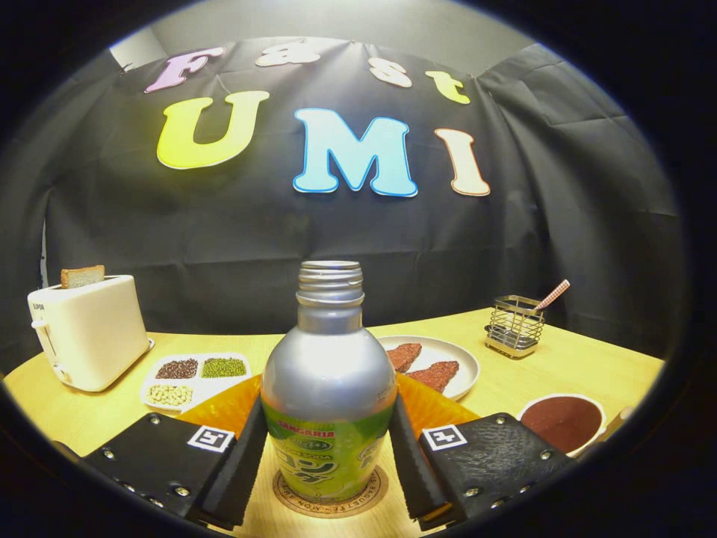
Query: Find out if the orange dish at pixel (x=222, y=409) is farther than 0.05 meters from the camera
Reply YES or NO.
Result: YES
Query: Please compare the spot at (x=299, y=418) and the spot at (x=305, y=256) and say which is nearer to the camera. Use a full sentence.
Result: Weighing the spot at (x=299, y=418) against the spot at (x=305, y=256) for camera distance, the nearer is the spot at (x=299, y=418).
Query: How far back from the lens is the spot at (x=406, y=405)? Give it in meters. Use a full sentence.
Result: Looking through the camera, the spot at (x=406, y=405) is about 0.098 meters away.
